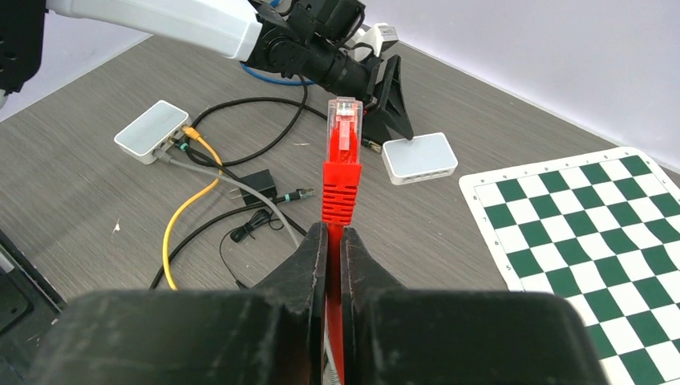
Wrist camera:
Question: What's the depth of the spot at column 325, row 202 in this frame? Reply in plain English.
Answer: Looks like 12.3 cm.

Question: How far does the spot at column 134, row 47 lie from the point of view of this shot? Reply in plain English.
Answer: About 68.4 cm from the camera.

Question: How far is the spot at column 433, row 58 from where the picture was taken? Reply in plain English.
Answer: It's roughly 68.7 cm from the lens.

